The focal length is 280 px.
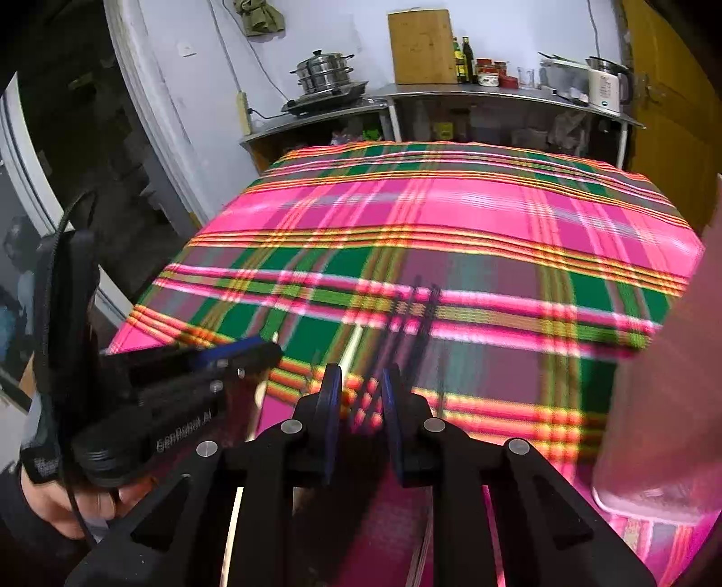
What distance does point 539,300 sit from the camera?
0.163 m

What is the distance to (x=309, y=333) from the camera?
0.196 meters

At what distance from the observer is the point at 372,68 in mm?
1070

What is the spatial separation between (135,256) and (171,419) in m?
3.092

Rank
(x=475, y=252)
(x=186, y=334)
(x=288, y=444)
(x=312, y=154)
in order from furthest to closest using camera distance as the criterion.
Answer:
1. (x=312, y=154)
2. (x=186, y=334)
3. (x=475, y=252)
4. (x=288, y=444)

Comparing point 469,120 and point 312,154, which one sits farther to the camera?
point 469,120

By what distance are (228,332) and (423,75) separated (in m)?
1.430

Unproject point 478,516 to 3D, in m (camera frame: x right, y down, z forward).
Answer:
(0.025, 0.045, 0.042)

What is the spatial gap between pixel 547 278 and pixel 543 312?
0.108 ft

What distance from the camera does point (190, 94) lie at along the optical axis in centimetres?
76.0

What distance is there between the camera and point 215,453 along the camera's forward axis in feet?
0.206

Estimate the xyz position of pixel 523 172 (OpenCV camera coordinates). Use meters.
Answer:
(0.214, -0.170, 0.286)

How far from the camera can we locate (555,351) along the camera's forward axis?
5.47 inches

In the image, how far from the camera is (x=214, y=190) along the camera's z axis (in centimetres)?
108.5

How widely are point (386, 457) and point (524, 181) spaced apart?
12.72 inches

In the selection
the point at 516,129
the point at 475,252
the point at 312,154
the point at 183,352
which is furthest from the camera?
the point at 516,129

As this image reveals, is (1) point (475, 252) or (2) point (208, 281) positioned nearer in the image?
(1) point (475, 252)

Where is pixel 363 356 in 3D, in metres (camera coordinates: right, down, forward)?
(0.004, 0.033, 0.173)

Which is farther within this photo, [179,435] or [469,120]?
[469,120]

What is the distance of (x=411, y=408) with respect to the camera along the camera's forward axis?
0.286 ft

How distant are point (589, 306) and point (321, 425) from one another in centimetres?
19.2

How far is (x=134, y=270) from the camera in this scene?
197.5cm
